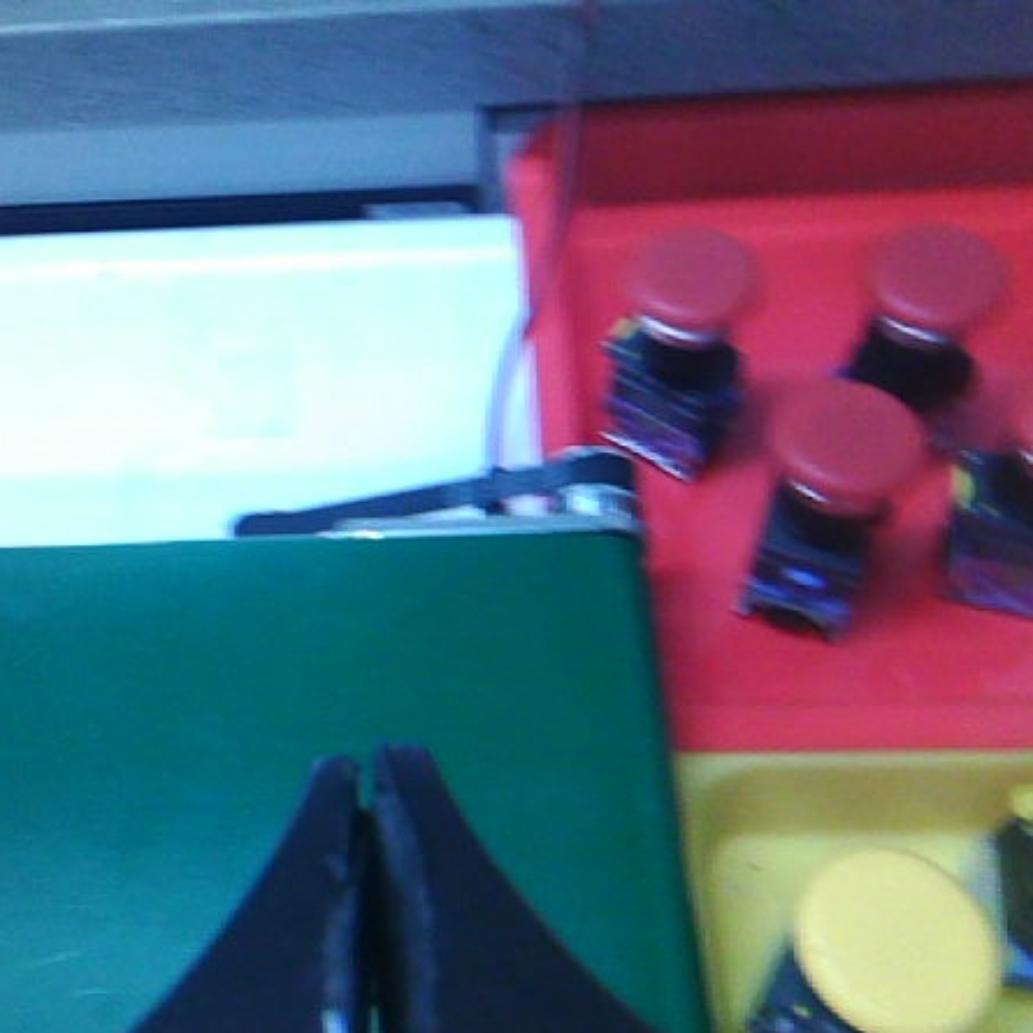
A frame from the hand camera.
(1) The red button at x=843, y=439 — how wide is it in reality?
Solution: 0.035m
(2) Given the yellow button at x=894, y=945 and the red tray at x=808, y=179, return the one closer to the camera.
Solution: the yellow button
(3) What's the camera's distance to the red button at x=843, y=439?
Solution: 0.292m
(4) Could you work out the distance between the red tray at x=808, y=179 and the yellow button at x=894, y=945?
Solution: 0.306m
